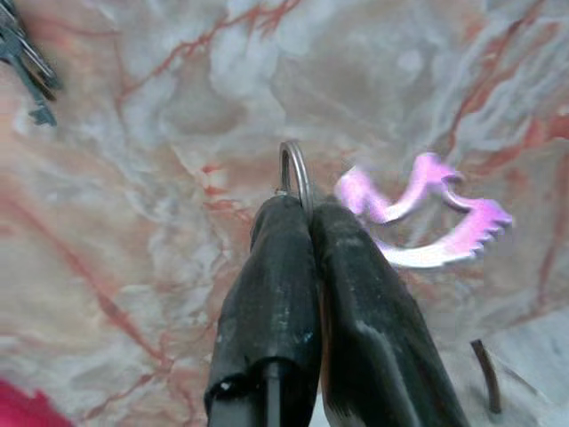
I want to know how far the spot at 120,144 is from the camera. Answer in a sentence.
The spot at 120,144 sits about 31.5 cm away.
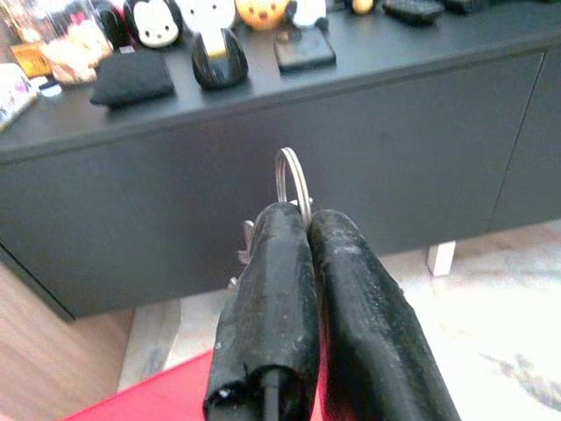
I want to know how far the spot at 413,267 is from the camera. Answer in a sentence.
The spot at 413,267 sits about 90.8 cm away.
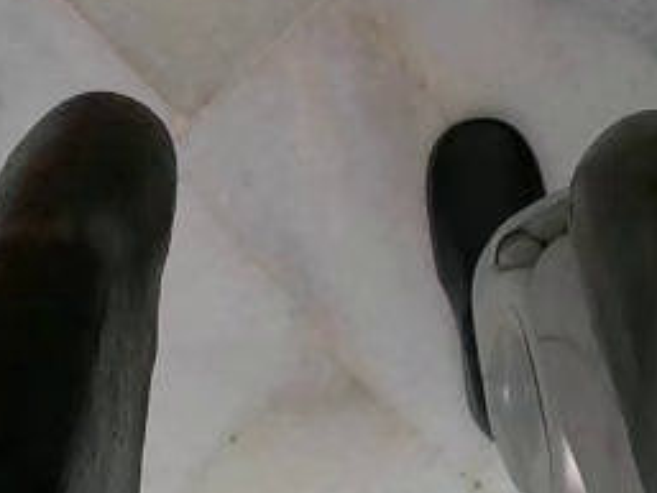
I want to know how far the spot at 484,123 is from the camera. Answer in a sentence.
The spot at 484,123 sits about 63.4 cm away.
